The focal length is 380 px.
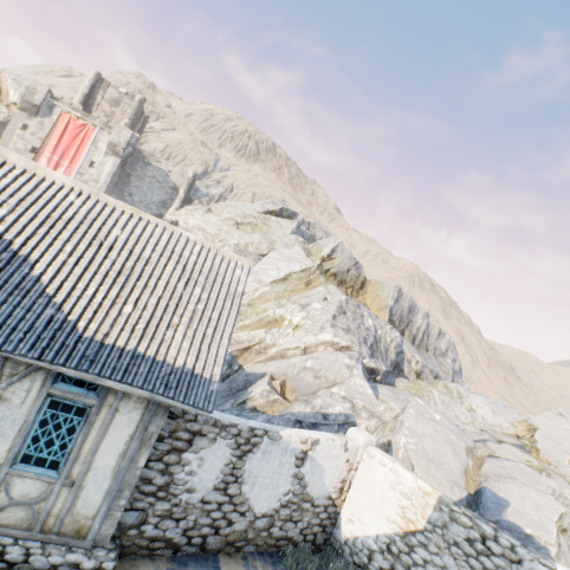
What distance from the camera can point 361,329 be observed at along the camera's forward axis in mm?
23259

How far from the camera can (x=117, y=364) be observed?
7.14 metres

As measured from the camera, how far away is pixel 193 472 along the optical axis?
8.50 metres

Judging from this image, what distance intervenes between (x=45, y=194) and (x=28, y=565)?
6805 millimetres

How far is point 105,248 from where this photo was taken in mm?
8239

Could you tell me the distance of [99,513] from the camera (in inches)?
294

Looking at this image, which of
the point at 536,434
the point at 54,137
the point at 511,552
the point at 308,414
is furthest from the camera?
the point at 54,137

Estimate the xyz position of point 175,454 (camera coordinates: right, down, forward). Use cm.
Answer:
(-220, 346, 822)

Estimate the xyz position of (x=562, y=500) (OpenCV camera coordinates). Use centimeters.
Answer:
(807, 624, 1072)

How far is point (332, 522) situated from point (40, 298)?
9316 millimetres

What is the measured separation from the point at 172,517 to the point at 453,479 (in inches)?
324

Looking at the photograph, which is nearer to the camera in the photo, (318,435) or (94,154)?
(318,435)

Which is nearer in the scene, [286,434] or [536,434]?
[286,434]

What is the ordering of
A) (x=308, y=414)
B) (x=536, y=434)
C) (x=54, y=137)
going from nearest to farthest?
(x=308, y=414)
(x=536, y=434)
(x=54, y=137)

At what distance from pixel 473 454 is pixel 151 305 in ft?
40.5

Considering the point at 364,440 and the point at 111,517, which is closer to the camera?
the point at 111,517

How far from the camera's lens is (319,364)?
18.6 m

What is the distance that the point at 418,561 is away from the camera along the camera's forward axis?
31.6ft

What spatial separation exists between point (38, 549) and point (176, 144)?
8165 centimetres

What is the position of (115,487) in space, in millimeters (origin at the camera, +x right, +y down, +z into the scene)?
(-3076, 3709, 7501)

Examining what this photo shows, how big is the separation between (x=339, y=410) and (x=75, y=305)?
1105cm

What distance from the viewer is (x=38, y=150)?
35483 mm

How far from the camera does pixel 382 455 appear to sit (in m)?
10.8
